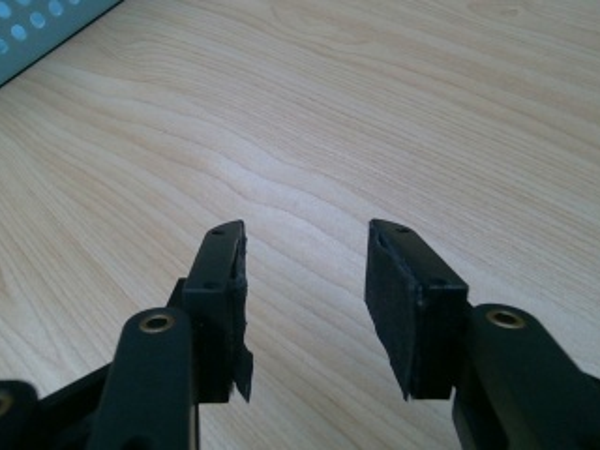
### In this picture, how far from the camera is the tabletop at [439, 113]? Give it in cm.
21.2 cm

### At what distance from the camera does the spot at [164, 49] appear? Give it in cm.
26.5 cm

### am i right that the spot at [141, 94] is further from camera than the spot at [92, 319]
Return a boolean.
True

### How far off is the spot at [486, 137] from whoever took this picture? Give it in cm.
20.1 cm

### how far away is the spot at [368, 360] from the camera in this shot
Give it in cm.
15.2 cm

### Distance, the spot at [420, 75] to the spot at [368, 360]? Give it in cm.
15.7 cm

